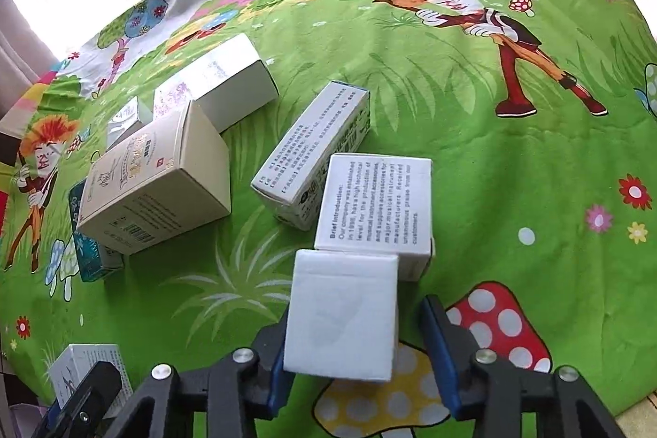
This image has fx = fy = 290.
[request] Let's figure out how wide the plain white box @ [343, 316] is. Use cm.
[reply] About 3.3 cm.
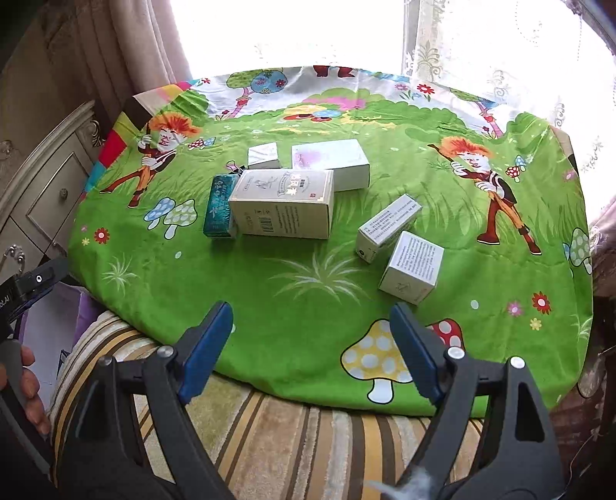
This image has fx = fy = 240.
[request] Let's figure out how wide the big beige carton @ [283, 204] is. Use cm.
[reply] About 6.9 cm.
